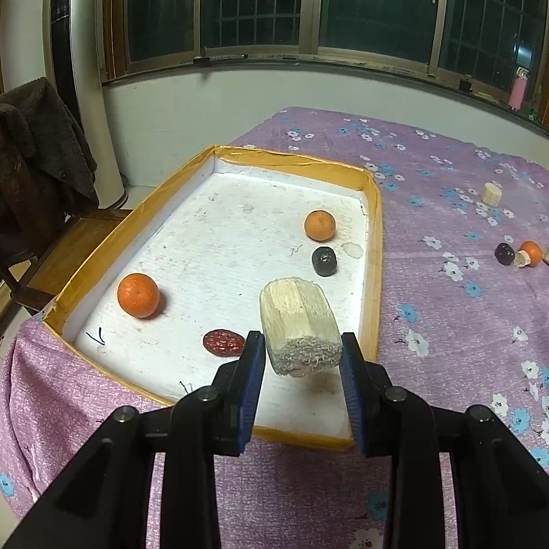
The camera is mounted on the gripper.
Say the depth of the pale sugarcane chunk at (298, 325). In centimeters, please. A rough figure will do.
10 centimeters

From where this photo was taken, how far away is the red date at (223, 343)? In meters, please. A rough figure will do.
0.18 meters

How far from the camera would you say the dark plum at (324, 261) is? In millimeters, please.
246 millimeters

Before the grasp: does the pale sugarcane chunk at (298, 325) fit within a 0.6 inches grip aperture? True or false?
False

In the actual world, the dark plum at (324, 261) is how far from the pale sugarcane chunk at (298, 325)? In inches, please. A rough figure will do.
6 inches

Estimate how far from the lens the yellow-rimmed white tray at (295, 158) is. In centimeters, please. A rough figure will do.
35 centimeters

